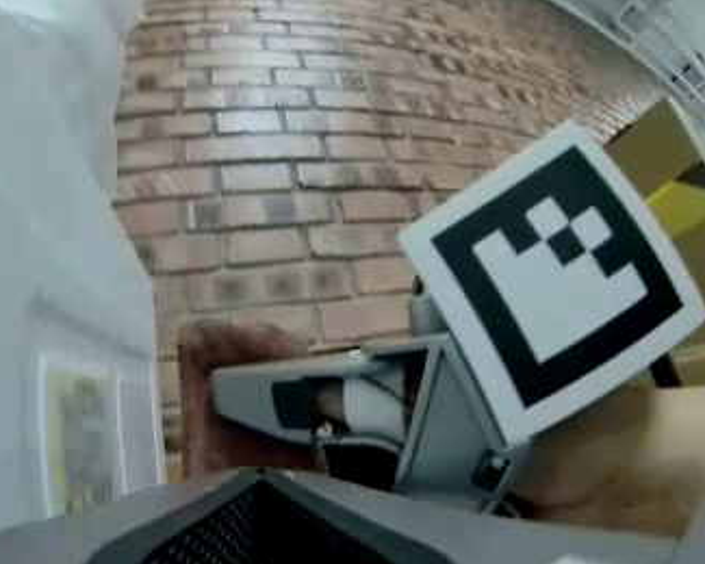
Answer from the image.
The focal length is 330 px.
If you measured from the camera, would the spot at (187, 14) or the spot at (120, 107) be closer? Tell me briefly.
I'd say the spot at (120, 107).
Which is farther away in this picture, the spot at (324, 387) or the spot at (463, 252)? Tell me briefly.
The spot at (324, 387) is the more distant one.
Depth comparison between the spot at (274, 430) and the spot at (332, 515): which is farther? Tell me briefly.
The spot at (274, 430) is farther.
